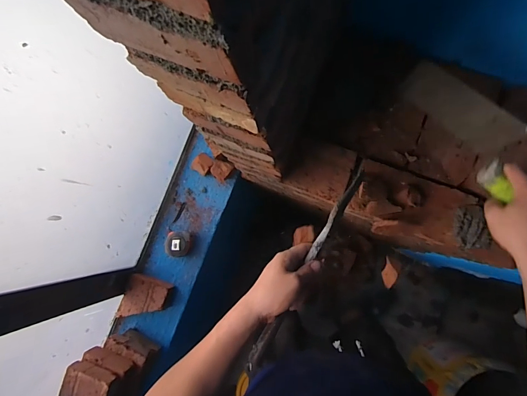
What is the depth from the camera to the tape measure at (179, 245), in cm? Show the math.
Edges: (164, 244), (191, 244)
Real size across the line of sight ≈ 6.6 cm
Size in pixels = 191 − 164 = 27 px
Focal length ≈ 330 px
Distance from the camera = focal length × real size ÷ size in pixels = 330 × 6.6 ÷ 27 = 80.7 cm
